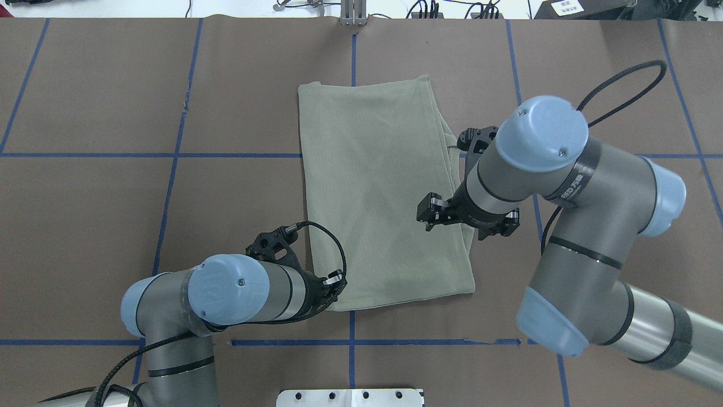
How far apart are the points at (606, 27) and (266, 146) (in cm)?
93.0
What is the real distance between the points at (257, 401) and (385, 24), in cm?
92.0
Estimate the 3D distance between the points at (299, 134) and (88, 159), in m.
0.48
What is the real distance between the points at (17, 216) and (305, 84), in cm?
67.6
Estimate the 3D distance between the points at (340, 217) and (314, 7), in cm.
72.9
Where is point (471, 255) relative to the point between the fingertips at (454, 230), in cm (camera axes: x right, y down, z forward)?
6.7, 6.1, 13.7
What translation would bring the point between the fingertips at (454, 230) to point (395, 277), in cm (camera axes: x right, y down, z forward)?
-9.4, 10.0, 10.2
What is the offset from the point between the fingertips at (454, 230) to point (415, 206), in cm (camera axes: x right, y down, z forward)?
-4.5, -4.1, 17.1
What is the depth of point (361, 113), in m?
0.93
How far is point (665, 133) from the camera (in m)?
0.93
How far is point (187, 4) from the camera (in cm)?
119.3
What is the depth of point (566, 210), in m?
0.43
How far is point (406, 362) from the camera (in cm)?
74.5
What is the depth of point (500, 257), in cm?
82.0
